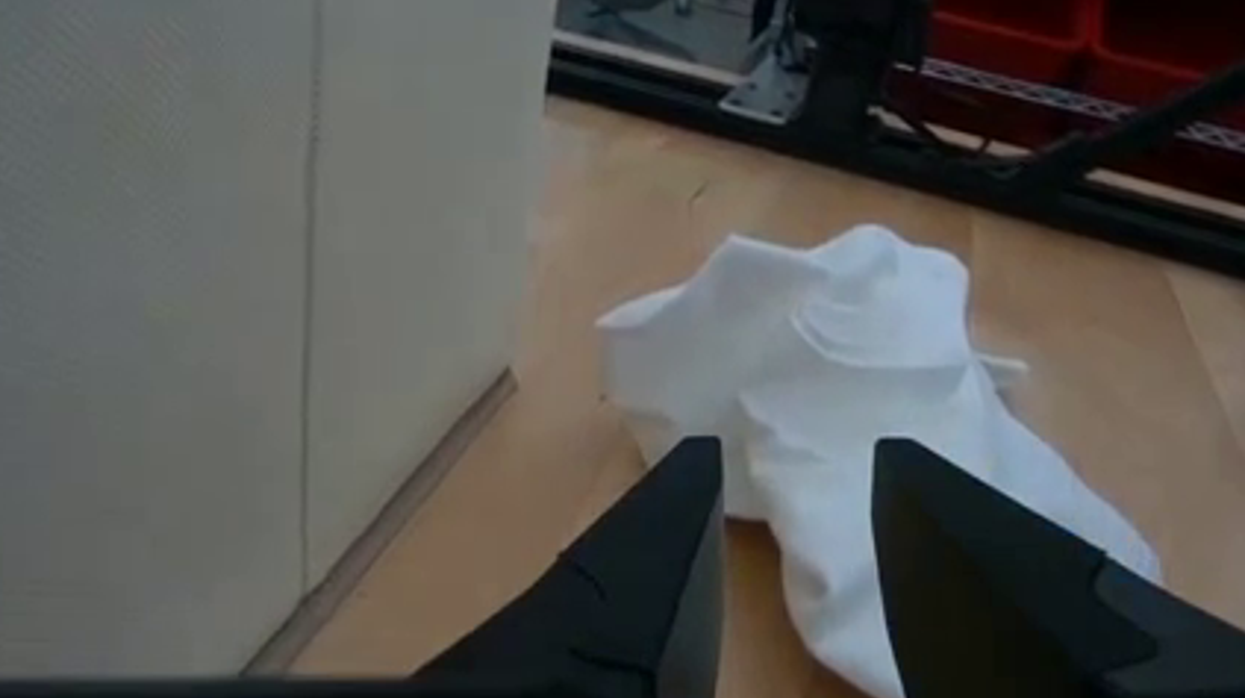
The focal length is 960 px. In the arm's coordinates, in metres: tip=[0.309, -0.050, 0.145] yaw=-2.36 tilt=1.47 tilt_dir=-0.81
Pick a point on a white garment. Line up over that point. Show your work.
White garment: pixel (872, 384)
Where the gripper would land: below the image
Gap right in the image ~ 0.057 m
Gap up in the image ~ 0.173 m
Image right, in the arm's axes = (cos(yaw), sin(yaw)) = (cos(-2.36), sin(-2.36)) = (-0.710, -0.704)
Image up, in the arm's axes = (-sin(yaw), cos(yaw)) = (0.704, -0.710)
Move = gap right * image right + gap up * image up = 0.057 * (-0.710, -0.704) + 0.173 * (0.704, -0.710) = (0.081, -0.163) m
New position = tip + move = (0.309, -0.050) + (0.081, -0.163) = (0.390, -0.213) m
Length of the move = sqrt(0.081**2 + (-0.163)**2) = 0.182 m
Lined up before the move (within 0.02 m)? 0.182 >= 0.02, so no
